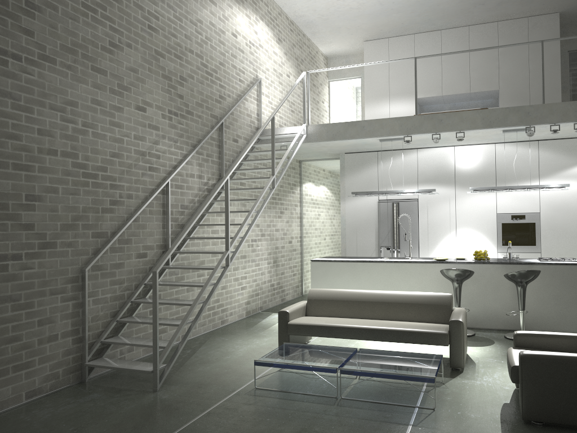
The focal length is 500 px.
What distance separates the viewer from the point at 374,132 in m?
8.31

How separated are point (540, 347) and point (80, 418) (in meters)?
3.98

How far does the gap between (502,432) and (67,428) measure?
326 centimetres

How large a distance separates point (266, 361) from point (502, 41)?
9514 mm

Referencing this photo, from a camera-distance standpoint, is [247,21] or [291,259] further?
[291,259]

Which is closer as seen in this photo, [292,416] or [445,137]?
[292,416]

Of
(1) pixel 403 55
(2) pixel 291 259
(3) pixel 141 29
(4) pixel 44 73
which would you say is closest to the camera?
(4) pixel 44 73

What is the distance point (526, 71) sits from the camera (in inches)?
425

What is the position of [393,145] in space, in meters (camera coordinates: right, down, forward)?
(1.93, -1.31, 9.23)

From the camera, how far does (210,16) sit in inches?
297

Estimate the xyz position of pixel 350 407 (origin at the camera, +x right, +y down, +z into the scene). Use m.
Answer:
(0.52, 1.61, 4.19)

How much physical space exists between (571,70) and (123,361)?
11.2 m

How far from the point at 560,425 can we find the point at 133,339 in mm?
3980

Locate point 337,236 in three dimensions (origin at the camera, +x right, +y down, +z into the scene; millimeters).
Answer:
(1059, 430, 10736)

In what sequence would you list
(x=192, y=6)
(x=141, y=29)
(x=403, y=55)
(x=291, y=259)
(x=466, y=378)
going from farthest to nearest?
(x=403, y=55) → (x=291, y=259) → (x=192, y=6) → (x=141, y=29) → (x=466, y=378)

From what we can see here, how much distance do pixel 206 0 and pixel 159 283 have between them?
4.32 metres

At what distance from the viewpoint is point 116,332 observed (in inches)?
215

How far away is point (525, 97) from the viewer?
10.8 m

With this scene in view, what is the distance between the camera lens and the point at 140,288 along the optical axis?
228 inches

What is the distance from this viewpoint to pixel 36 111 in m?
4.57

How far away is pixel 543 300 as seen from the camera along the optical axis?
6998mm

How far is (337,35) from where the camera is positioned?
38.5 ft
